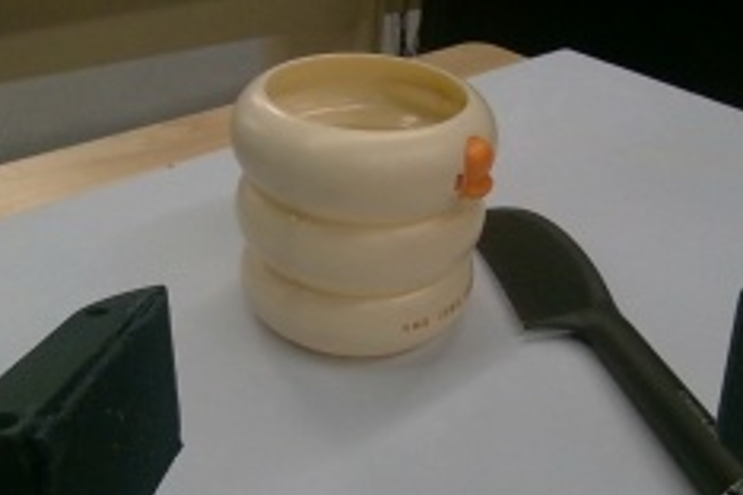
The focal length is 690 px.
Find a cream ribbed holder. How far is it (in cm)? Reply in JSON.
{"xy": [366, 138], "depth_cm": 23.2}
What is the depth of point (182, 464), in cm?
24.4
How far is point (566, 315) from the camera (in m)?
0.307
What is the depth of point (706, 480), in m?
0.236
